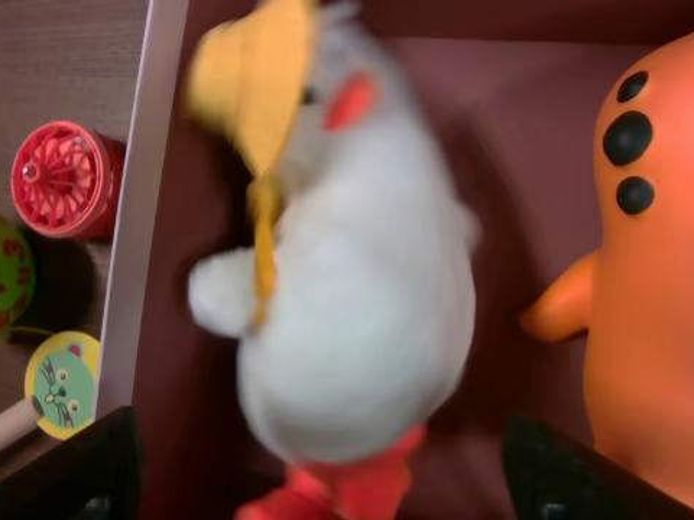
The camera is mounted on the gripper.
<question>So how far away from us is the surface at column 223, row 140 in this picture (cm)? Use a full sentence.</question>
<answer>Measured from the camera, the surface at column 223, row 140 is 14.0 cm away.</answer>
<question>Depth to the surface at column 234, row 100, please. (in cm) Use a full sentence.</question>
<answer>Looking through the camera, the surface at column 234, row 100 is about 12.1 cm away.</answer>
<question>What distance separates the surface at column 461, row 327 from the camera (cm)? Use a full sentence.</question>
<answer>The surface at column 461, row 327 sits 12.8 cm from the camera.</answer>
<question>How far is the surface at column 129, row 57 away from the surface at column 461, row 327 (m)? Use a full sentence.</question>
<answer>The distance of the surface at column 129, row 57 from the surface at column 461, row 327 is about 0.203 m.</answer>
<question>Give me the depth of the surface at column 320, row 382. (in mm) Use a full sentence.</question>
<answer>Seen from the camera, the surface at column 320, row 382 lies at a depth of 118 mm.</answer>
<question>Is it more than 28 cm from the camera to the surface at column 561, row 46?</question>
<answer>Nope.</answer>
